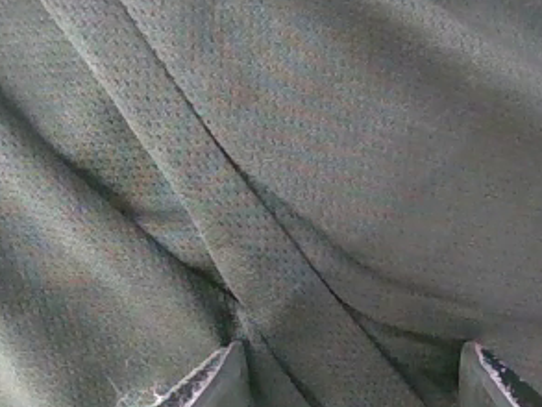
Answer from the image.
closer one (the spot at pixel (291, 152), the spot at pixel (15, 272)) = the spot at pixel (291, 152)
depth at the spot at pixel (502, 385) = 11.2 centimetres
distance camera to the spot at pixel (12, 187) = 14.6 centimetres
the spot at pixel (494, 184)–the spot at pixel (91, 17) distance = 7.6 centimetres
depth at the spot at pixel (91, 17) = 13.0 centimetres
